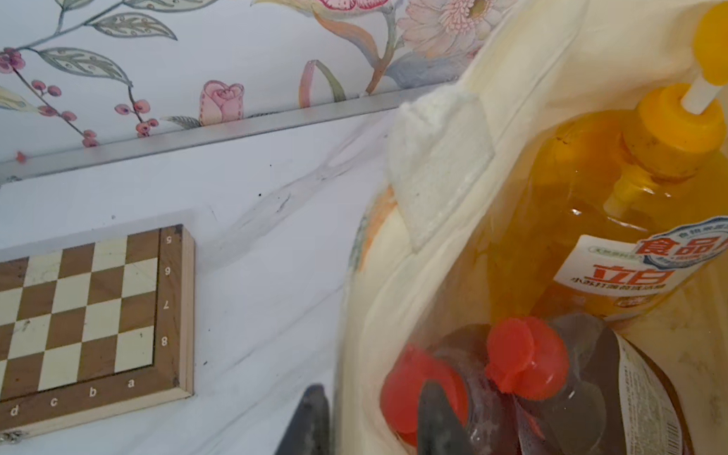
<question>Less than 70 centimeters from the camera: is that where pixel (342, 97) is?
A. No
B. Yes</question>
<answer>B</answer>
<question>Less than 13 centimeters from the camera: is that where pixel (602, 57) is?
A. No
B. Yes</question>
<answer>A</answer>
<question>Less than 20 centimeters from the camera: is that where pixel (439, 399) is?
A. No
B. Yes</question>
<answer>B</answer>
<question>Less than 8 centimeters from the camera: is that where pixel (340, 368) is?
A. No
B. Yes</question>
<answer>A</answer>
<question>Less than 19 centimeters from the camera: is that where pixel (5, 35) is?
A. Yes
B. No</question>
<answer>B</answer>
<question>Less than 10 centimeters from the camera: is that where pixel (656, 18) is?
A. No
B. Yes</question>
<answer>A</answer>
